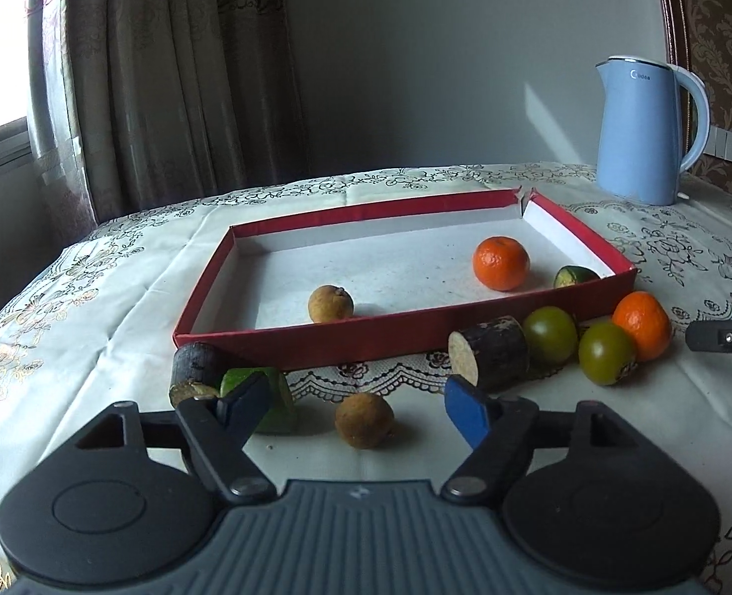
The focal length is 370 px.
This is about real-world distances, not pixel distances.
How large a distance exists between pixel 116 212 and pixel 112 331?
0.52 m

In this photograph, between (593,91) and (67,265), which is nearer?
(67,265)

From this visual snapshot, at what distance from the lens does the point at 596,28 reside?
2.329 feet

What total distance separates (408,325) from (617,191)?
49.6 centimetres

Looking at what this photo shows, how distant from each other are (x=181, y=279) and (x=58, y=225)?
22.28 inches

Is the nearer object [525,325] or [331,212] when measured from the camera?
[525,325]

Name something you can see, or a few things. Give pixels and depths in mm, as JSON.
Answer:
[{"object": "mandarin", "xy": [500, 262], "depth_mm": 256}, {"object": "counter", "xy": [121, 293], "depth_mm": 324}, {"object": "green cucumber chunk", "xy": [283, 397], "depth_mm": 173}, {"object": "longan", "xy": [330, 305], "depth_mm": 234}, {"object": "shallow red box lid", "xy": [319, 340], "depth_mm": 204}]

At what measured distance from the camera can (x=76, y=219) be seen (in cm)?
59.0

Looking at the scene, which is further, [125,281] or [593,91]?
[593,91]

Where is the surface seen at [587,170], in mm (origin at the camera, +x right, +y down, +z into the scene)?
(432, -244, 598)

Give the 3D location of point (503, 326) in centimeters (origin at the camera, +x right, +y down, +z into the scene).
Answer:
(7.2, 1.5, 18.6)

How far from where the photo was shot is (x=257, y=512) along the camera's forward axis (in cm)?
5.4

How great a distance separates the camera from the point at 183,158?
78.0cm

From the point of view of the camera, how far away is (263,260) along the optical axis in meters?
0.35

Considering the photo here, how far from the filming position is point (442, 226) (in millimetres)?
376

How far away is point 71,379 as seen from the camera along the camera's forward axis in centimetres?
21.3

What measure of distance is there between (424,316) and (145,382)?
184mm

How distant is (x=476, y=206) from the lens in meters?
0.37
